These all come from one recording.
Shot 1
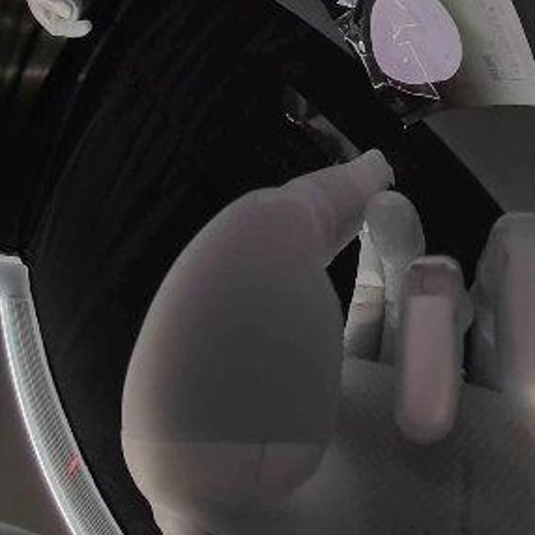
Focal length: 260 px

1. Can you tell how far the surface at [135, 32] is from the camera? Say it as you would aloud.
Eighty-nine centimetres.
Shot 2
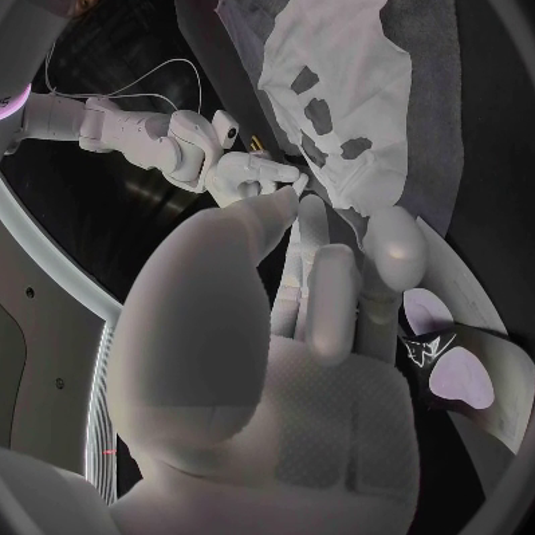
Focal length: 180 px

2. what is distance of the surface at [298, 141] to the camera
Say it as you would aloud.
Twenty-four centimetres.
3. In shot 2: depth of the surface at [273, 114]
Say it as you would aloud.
Twenty-six centimetres.
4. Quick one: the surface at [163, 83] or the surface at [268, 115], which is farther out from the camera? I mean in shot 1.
The surface at [163, 83].
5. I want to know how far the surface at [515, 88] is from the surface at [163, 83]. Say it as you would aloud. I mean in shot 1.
One hundred two centimetres.
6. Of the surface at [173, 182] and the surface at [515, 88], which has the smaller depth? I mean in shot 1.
The surface at [515, 88].
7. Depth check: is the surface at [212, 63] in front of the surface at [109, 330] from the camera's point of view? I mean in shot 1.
Yes.
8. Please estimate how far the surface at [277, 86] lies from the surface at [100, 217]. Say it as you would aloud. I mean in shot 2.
One hundred forty-four centimetres.
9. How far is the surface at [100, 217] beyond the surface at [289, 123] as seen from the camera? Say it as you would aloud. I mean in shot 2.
Seventy-two centimetres.
